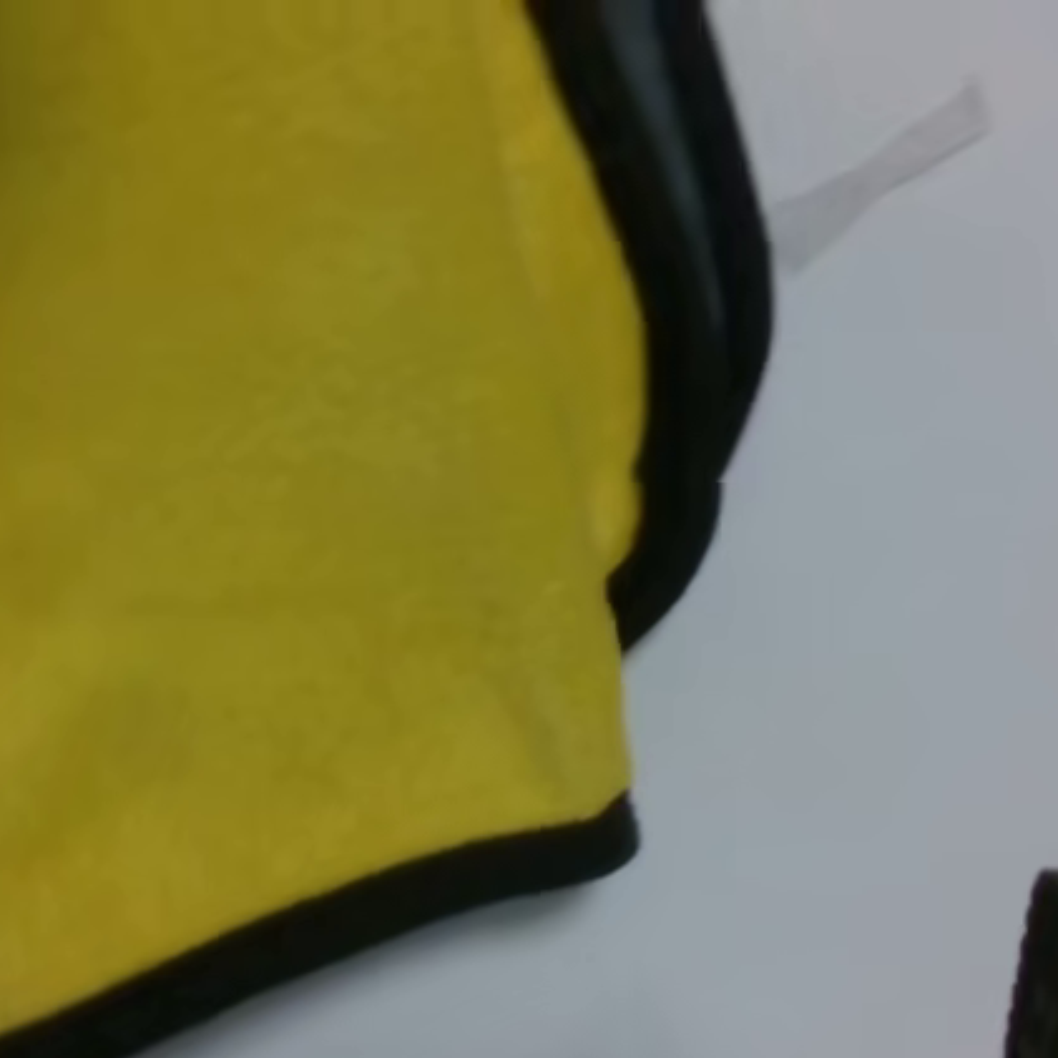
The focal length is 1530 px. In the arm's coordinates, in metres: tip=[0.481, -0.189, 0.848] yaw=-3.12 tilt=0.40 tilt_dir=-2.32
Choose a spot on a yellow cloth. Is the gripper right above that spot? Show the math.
Yellow cloth: pixel (109, 400)
Spot straight below the gripper: (183, 745)
Offset right in the image: about -0.010 m
Offset up in the image: about 0.046 m
Image right, in the arm's axes = (cos(yaw), sin(yaw)) = (cos(-3.12), sin(-3.12)) = (-1.000, -0.022)
Image up, in the arm's axes = (-sin(yaw), cos(yaw)) = (0.022, -1.000)
Move = offset right * image right + offset up * image up = -0.010 * (-1.000, -0.022) + 0.046 * (0.022, -1.000) = (0.011, -0.046) m
New position = tip + move = (0.481, -0.189) + (0.011, -0.046) = (0.492, -0.235) m
Length of the move = sqrt(0.011^2 + (-0.046)^2) = 0.047 m
Lined up (within 0.02 m)? 0.047 >= 0.02, so no
